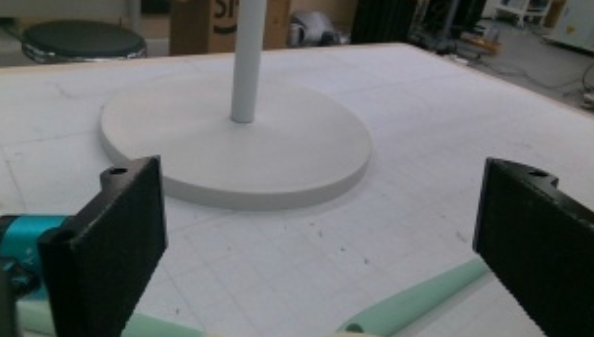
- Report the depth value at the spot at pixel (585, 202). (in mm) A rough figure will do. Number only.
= 338
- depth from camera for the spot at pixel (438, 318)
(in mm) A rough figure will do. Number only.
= 209
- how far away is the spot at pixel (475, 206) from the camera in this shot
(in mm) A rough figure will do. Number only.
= 304
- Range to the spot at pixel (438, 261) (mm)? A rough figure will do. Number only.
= 247
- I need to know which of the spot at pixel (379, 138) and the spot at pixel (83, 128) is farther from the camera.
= spot at pixel (379, 138)
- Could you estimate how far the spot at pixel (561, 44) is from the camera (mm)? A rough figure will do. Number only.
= 4026
